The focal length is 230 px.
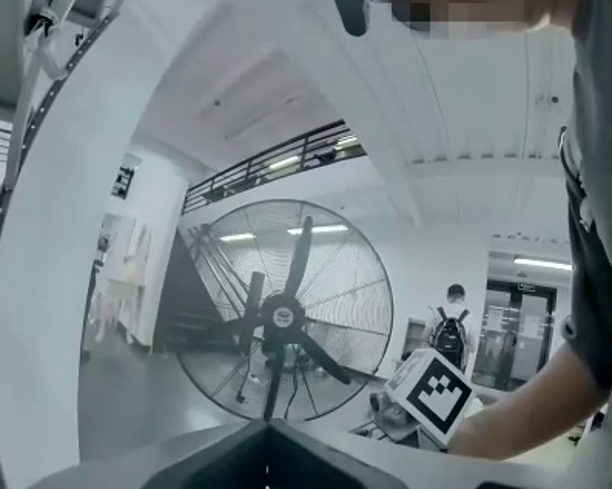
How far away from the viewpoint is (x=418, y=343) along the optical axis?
292.6 centimetres

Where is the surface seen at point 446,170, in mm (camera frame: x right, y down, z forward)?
(1577, -871, 2533)

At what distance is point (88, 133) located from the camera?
38.9 centimetres

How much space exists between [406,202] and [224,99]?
333.8 centimetres

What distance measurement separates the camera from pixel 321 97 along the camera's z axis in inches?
136.77

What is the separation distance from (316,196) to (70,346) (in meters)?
3.38

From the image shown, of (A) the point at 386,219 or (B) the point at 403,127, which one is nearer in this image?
(B) the point at 403,127

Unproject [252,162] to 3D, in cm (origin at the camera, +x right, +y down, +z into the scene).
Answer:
(-106.7, -172.6, 475.5)

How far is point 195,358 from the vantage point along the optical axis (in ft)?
2.13

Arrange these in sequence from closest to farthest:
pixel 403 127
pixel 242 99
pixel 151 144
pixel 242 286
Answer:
pixel 242 286
pixel 403 127
pixel 242 99
pixel 151 144

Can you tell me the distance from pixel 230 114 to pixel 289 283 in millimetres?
4300

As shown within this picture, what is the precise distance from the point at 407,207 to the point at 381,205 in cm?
59.7

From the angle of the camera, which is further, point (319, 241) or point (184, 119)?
point (184, 119)

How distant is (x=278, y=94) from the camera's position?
138.84 inches

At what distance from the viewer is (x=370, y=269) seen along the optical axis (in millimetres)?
803

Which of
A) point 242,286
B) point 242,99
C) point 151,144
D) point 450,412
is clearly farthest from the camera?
point 151,144

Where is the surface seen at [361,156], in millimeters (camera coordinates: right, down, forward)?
(775, -1221, 3262)

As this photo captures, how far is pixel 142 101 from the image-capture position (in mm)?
530

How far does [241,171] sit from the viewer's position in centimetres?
480.2

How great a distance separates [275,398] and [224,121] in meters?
4.70

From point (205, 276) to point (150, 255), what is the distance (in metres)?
2.55

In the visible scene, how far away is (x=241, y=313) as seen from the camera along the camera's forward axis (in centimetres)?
71.1

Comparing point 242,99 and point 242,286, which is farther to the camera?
point 242,99
